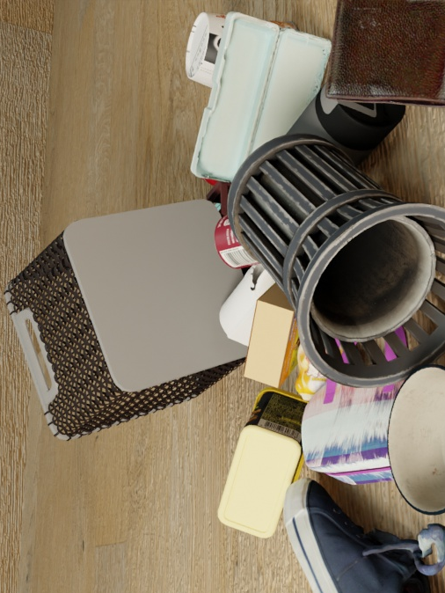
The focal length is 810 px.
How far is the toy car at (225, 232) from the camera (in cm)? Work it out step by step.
Edge pixels: (214, 181), (245, 269)
Real size ≈ 12.9 cm
Size in pixels = √((245 − 214)² + (269 − 181)²) = 93 px
Distance from the camera = focal length × real size ÷ size in pixels = 810 × 12.9 ÷ 93 = 112.4 cm
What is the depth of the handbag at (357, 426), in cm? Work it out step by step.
Edge pixels: (351, 386), (351, 484)
Real size ≈ 9.2 cm
Size in pixels = 484 − 386 = 98 px
Distance from the camera = focal length × real size ÷ size in pixels = 810 × 9.2 ÷ 98 = 76.0 cm
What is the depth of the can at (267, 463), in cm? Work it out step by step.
Edge pixels: (287, 392), (245, 533)
Real size ≈ 16.1 cm
Size in pixels = √((287 − 245)² + (533 − 392)²) = 147 px
Distance from the camera = focal length × real size ÷ size in pixels = 810 × 16.1 ÷ 147 = 88.7 cm
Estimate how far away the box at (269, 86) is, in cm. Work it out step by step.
Edge pixels: (229, 12), (229, 182)
Real size ≈ 20.7 cm
Size in pixels = 182 − 12 = 170 px
Distance from the camera = focal length × real size ÷ size in pixels = 810 × 20.7 ÷ 170 = 98.6 cm
